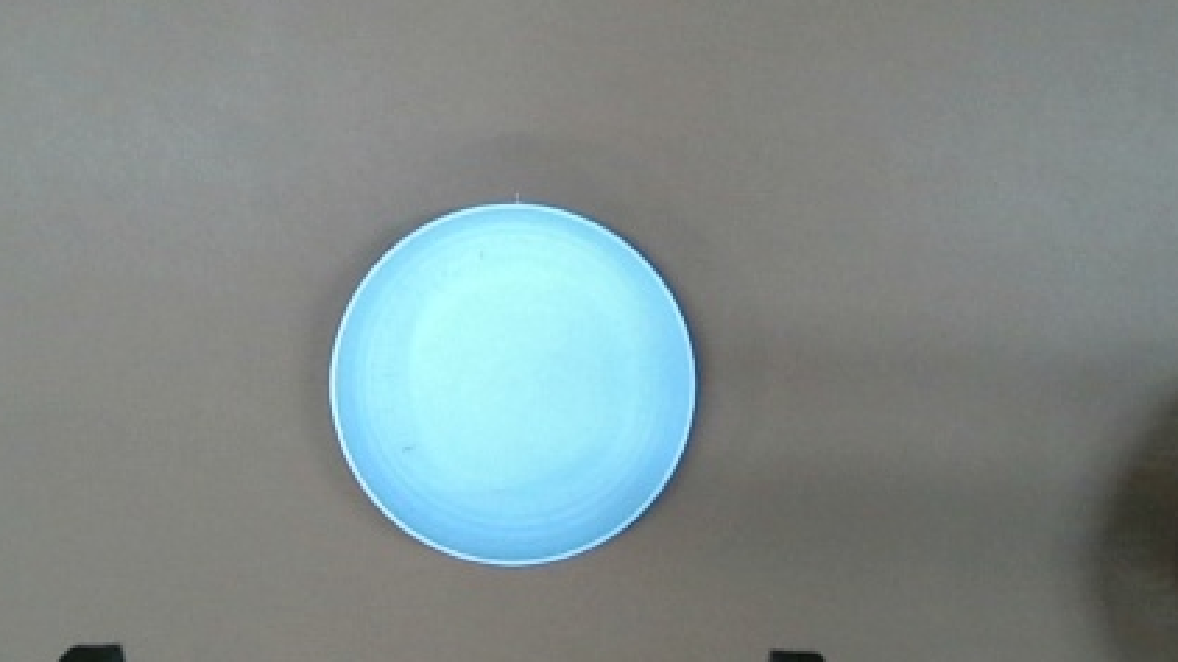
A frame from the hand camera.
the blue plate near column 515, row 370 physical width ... 20 cm.
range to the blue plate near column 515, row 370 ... 61 cm.
